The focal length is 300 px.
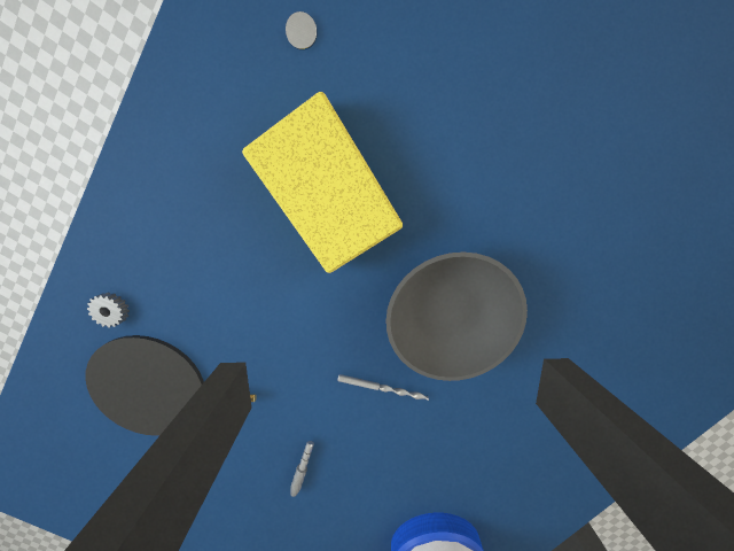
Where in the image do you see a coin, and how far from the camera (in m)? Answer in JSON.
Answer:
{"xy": [301, 30], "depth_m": 0.173}

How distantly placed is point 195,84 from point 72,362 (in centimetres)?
23.8

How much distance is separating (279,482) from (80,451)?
180 millimetres

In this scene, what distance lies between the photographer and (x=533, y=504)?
0.934 feet

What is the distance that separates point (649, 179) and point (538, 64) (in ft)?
0.355

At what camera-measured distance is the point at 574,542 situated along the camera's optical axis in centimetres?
95.3

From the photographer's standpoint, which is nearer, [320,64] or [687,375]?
[320,64]

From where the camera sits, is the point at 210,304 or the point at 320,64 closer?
the point at 320,64

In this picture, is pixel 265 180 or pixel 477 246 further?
pixel 477 246

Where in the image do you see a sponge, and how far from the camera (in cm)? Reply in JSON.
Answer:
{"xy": [322, 184], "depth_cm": 17.5}

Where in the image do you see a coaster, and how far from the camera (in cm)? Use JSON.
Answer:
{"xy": [141, 382], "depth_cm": 24.2}

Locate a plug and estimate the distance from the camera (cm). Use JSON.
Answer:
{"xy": [301, 470], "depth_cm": 26.3}

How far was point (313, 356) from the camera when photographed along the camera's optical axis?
0.783 feet

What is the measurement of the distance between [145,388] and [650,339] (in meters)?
0.408

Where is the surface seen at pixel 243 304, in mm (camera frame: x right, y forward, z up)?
(-94, 226, -22)

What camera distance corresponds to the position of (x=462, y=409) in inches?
9.96

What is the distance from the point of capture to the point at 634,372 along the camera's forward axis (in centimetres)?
24.2

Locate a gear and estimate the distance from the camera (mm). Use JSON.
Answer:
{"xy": [102, 310], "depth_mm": 223}

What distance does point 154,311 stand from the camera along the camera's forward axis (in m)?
0.228

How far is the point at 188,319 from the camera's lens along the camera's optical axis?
23.0cm

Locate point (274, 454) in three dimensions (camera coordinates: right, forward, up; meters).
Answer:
(-0.083, 0.268, -0.161)

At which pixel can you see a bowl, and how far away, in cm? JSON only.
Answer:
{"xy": [457, 316], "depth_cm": 22.4}

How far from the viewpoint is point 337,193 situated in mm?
176
